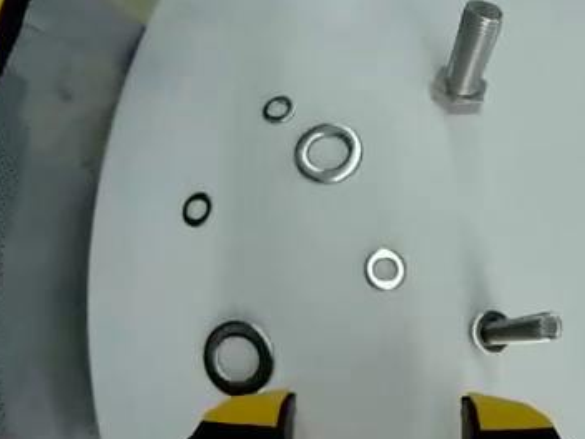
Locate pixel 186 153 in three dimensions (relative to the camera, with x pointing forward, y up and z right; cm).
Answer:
(20.4, 3.9, -6.4)

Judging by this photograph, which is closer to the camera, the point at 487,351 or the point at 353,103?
the point at 487,351

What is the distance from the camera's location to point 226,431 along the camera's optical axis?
84 mm

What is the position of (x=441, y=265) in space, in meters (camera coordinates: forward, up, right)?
(0.152, -0.021, 0.068)

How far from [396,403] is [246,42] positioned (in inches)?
9.52

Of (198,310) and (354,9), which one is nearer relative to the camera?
(198,310)

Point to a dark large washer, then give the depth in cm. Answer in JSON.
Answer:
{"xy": [240, 355], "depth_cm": 15.7}

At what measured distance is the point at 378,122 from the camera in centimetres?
18.6

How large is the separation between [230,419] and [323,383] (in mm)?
66

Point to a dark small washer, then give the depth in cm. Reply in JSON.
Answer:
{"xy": [198, 208], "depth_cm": 18.9}

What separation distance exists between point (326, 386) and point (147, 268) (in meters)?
0.113

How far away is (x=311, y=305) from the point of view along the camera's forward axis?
0.520 ft

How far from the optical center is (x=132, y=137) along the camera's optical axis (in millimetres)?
221

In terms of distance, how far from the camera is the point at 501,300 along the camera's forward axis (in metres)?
0.140

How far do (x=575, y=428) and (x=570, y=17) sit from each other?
0.315 metres

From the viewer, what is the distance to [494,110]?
0.175 meters

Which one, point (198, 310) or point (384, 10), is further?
point (384, 10)

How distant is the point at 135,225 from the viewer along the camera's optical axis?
195mm

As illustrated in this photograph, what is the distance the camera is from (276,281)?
0.166 metres
